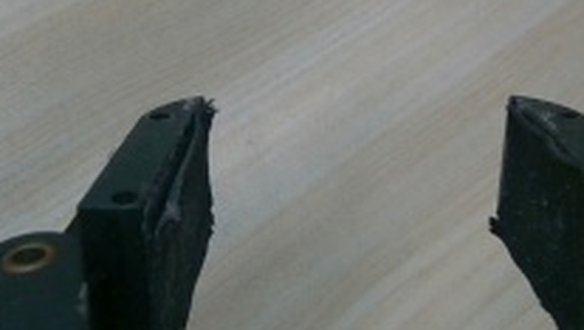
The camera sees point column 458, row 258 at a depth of 6.4 in.
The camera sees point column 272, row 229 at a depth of 6.2 in.
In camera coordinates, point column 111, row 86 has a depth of 6.5 in.
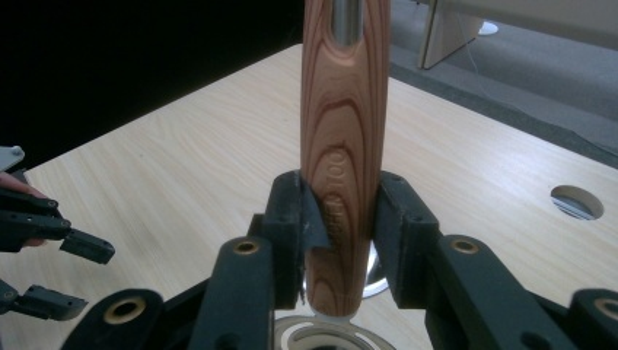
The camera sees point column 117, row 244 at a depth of 14.0 in.
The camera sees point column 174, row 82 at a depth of 40.7 in.
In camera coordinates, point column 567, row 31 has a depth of 51.2 in.
